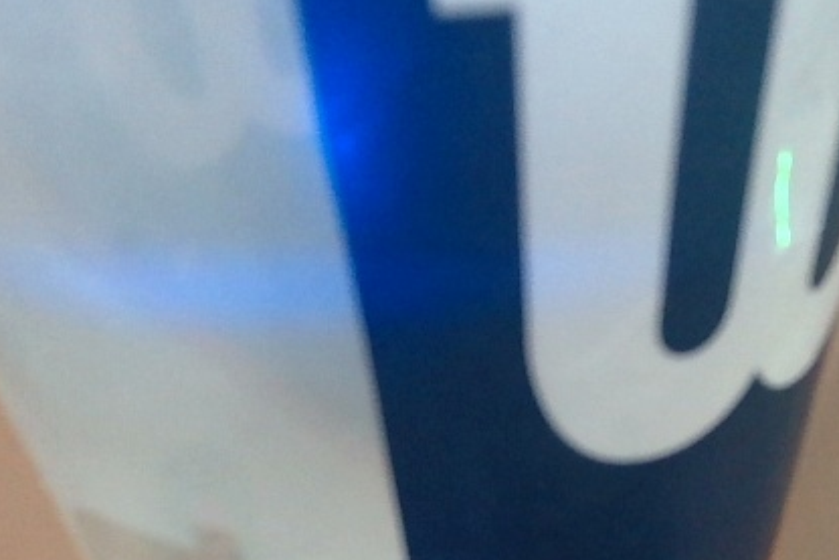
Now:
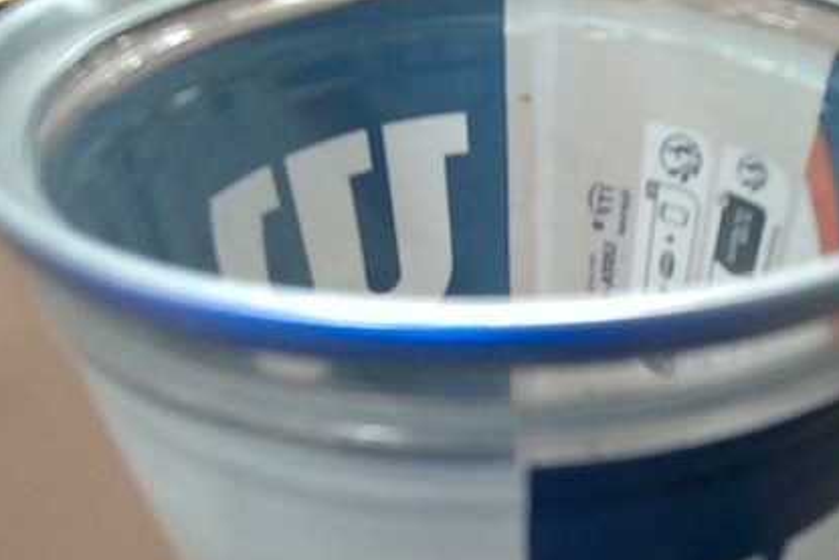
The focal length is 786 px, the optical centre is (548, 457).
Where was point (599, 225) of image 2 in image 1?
hidden
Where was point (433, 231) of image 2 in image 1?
hidden
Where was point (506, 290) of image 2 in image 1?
hidden
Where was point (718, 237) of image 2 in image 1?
hidden
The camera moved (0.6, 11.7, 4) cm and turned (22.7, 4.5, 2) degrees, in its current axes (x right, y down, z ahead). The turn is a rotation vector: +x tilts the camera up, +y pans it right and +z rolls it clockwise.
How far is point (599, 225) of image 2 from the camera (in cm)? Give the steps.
Match in image 1: hidden, so can't triangulate
Estimated depth ≈ 16.0 cm
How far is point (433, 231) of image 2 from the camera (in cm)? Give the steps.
Match in image 1: hidden, so can't triangulate
Estimated depth ≈ 15.7 cm
